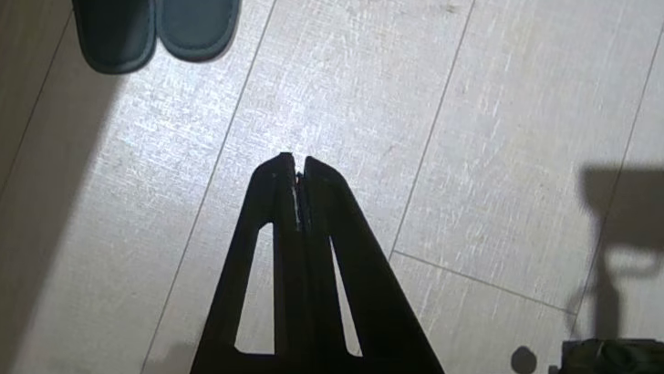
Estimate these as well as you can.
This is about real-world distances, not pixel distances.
1. distance the point at (555, 277) and the point at (475, 117)
~7.1 inches
2. For this image, determine the depth of the point at (619, 197).
~25.7 inches
3. What's the range from the camera to the point at (463, 240)?
~24.6 inches
4. Tell me the distance from the camera to the point at (475, 117).
~25.2 inches
